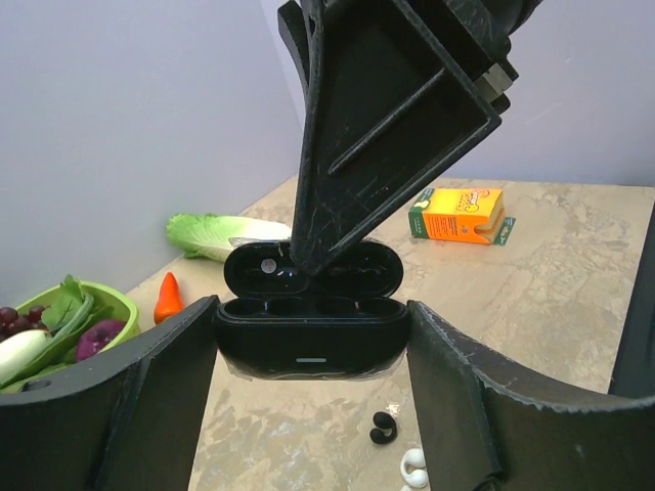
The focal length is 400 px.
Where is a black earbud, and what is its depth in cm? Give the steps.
Pixel: (385, 432)
Opposite edges: (381, 444), (387, 414)
Size in the image = √((387 - 381)² + (444 - 414)²) = 31 px
Actual size ≈ 2.5 cm
Depth = focal length · actual size / size in the image = 400 · 2.5 / 31 = 32.3 cm
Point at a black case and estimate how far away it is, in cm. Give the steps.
Pixel: (333, 324)
Opposite edges: (217, 312), (407, 308)
Size in the image = √((407 - 217)² + (312 - 308)²) = 190 px
Actual size ≈ 6.4 cm
Depth = focal length · actual size / size in the image = 400 · 6.4 / 190 = 13.5 cm
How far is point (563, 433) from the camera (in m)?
0.05
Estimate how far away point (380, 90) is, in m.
0.13
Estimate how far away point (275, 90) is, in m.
0.89
